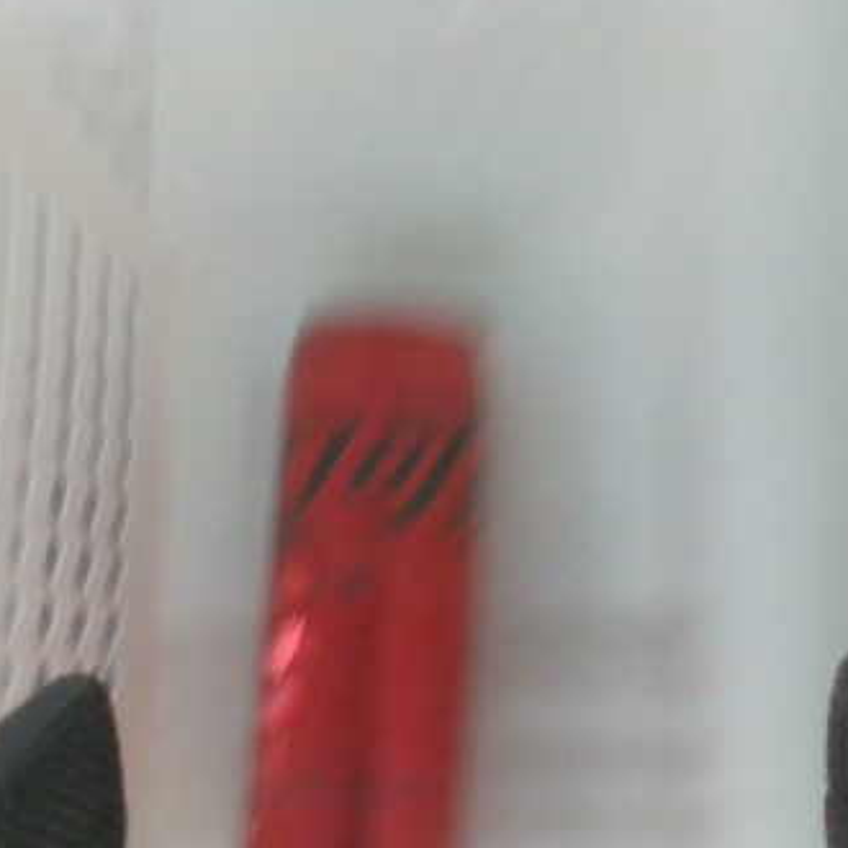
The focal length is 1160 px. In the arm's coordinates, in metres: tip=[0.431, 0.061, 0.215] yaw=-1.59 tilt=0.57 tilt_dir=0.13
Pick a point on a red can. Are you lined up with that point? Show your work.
Red can: at (353, 810)
Where the gripper would land: (537, 710)
Error right in the image ≈ -0.035 m
Error up in the image ≈ -0.017 m
Image right, in the arm's axes = (cos(yaw), sin(yaw)) = (cos(-1.59), sin(-1.59)) = (-0.019, -1.000)
Image up, in the arm's axes = (-sin(yaw), cos(yaw)) = (1.000, -0.019)
Move = error right × image right + error up × image up = -0.035 × (-0.019, -1.000) + (-0.017) × (1.000, -0.019) = (-0.016, 0.035) m
Target = tip + move = (0.431, 0.061) + (-0.016, 0.035) = (0.415, 0.096) m
Length of the move = √((-0.016)² + 0.035²) = 0.038 m
Lined up (within 0.02 m)? 0.038 ≥ 0.02, so no
